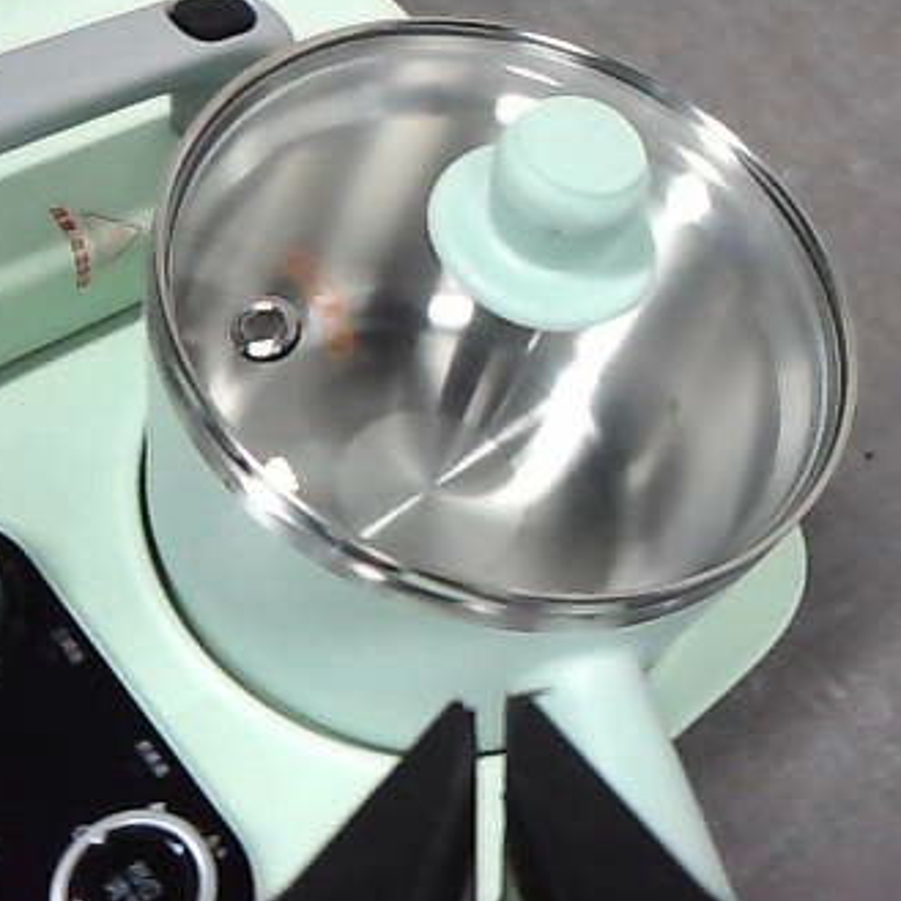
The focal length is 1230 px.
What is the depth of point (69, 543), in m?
0.308
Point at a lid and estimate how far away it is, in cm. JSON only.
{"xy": [436, 401], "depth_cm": 33.6}
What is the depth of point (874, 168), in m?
0.553
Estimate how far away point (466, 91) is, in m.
0.315
